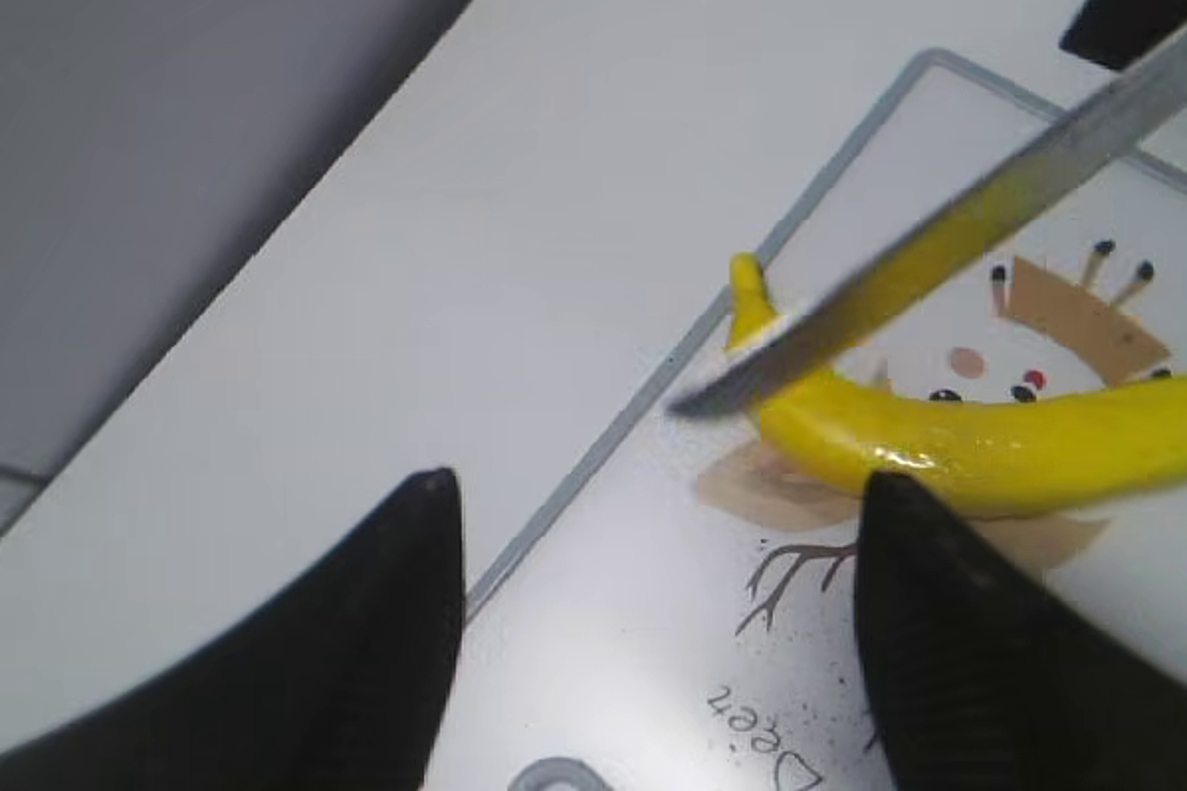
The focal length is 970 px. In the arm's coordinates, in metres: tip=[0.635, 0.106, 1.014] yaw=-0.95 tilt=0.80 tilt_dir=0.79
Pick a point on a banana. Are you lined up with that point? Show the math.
Banana: pixel (1077, 449)
Where the gripper would land if lowered straight down: (761, 667)
Error right in the image ≈ 0.102 m
Error up in the image ≈ 0.062 m
Image right, in the arm's axes = (cos(yaw), sin(yaw)) = (cos(-0.95), sin(-0.95)) = (0.582, -0.813)
Image up, in the arm's axes = (-sin(yaw), cos(yaw)) = (0.813, 0.582)
Move = error right * image right + error up * image up = 0.102 * (0.582, -0.813) + 0.062 * (0.813, 0.582) = (0.110, -0.047) m
New position = tip + move = (0.635, 0.106) + (0.110, -0.047) = (0.745, 0.059) m
Distance to move = sqrt(0.110^2 + (-0.047)^2) = 0.120 m
Lined up (within 0.02 m)? 0.120 >= 0.02, so no
